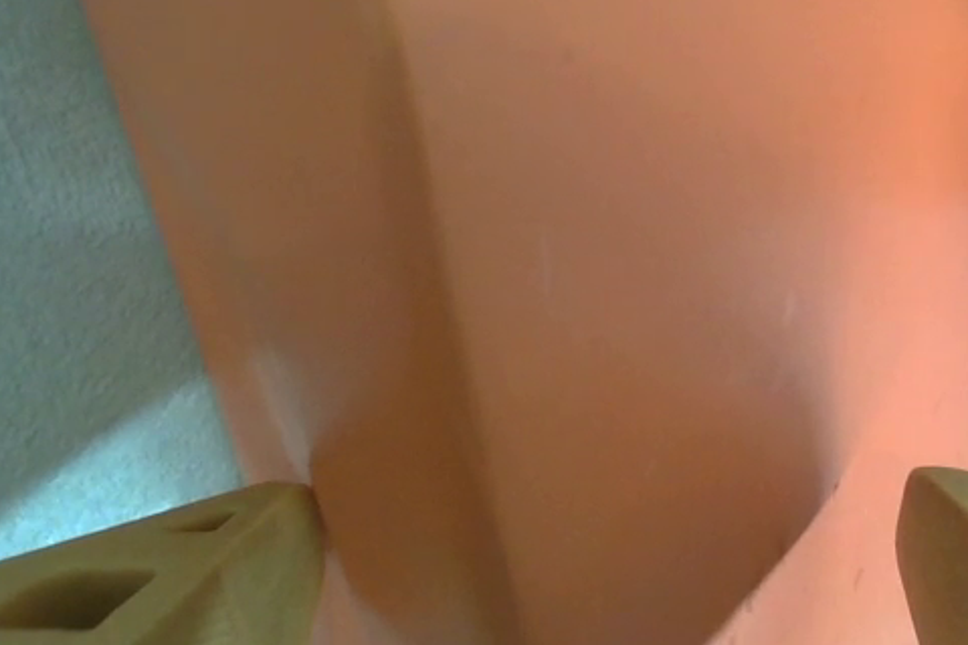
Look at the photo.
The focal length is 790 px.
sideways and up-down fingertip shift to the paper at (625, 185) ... 0.1 in to the right, 1.7 in up
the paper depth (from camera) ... 2.7 in
